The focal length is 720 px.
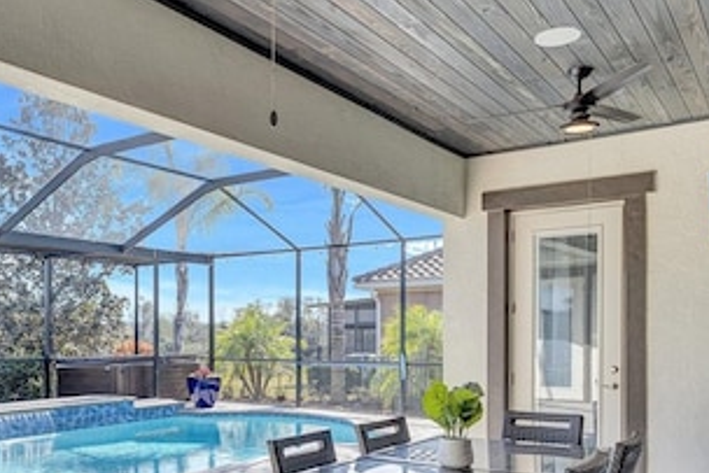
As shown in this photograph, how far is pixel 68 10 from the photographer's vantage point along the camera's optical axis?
299 centimetres

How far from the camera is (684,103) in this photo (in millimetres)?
5150

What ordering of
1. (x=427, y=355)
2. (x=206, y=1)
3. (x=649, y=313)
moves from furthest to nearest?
1. (x=427, y=355)
2. (x=649, y=313)
3. (x=206, y=1)

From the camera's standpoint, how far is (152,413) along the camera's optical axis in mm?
10509

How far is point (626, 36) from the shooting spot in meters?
3.98

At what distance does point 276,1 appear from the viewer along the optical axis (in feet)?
11.4

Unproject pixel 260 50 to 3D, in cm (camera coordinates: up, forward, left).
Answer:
(100, 407, 53)

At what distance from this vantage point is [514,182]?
6244 millimetres

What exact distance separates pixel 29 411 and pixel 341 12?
7.80 metres

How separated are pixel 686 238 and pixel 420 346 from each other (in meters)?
5.80

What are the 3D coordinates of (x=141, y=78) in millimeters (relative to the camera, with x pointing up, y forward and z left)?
(703, 3295, 975)

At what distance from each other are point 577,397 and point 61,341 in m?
9.16

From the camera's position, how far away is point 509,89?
15.7 feet

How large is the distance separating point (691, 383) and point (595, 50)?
103 inches

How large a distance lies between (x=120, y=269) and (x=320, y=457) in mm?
9953

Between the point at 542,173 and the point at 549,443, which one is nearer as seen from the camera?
the point at 549,443

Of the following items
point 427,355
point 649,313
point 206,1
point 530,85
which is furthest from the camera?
point 427,355

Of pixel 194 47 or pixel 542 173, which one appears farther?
pixel 542 173

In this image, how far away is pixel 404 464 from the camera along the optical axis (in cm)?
333

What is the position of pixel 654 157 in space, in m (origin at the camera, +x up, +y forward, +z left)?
(0.54, 5.69, -2.19)

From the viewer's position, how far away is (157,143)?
7.69 meters

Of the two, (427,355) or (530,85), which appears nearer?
(530,85)

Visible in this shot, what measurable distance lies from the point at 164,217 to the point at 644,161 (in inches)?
259
